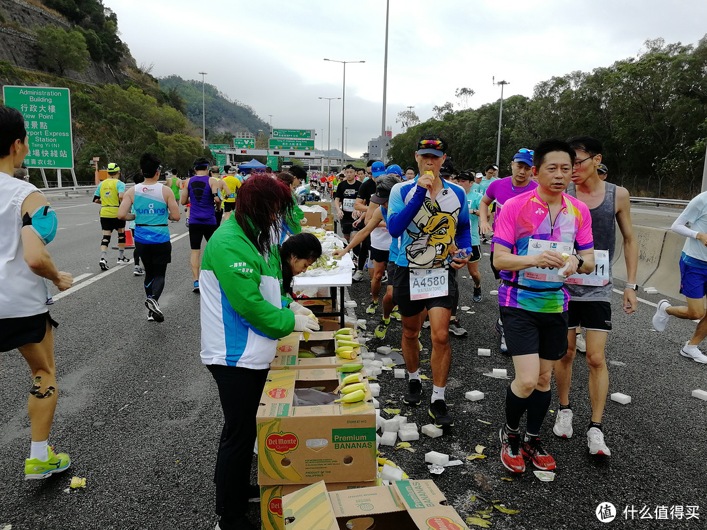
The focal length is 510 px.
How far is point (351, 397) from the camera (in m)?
2.64
